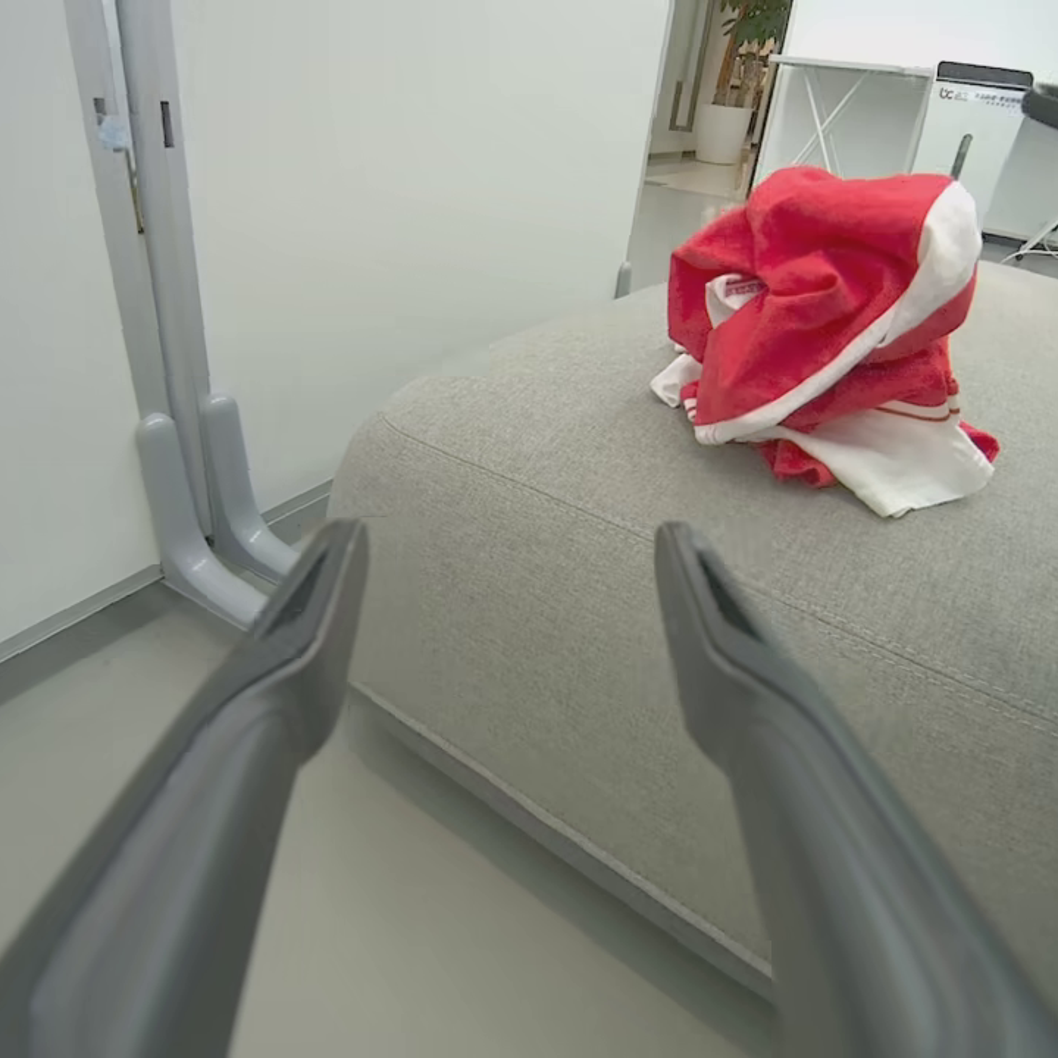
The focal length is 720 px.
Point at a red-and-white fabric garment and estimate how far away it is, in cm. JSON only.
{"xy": [819, 296], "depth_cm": 33.6}
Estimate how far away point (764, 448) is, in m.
0.40
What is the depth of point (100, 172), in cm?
52.7
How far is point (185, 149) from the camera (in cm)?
57.2
